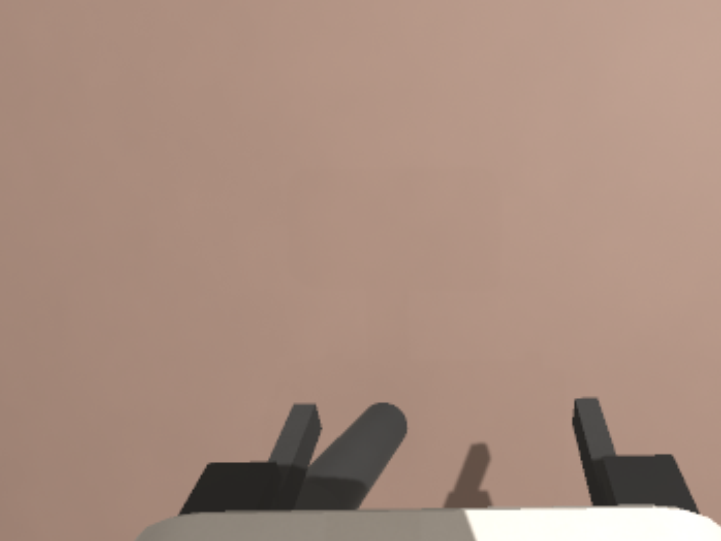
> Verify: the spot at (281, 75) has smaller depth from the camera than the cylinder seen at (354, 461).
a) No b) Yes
a) No
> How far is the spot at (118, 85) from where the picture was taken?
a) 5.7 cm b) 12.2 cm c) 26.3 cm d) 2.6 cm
c) 26.3 cm
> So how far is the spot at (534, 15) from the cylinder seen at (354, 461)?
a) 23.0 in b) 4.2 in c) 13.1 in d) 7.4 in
d) 7.4 in
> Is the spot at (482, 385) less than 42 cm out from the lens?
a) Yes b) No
a) Yes
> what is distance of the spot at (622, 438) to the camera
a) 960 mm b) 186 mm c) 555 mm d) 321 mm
b) 186 mm
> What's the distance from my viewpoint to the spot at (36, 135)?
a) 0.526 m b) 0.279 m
b) 0.279 m
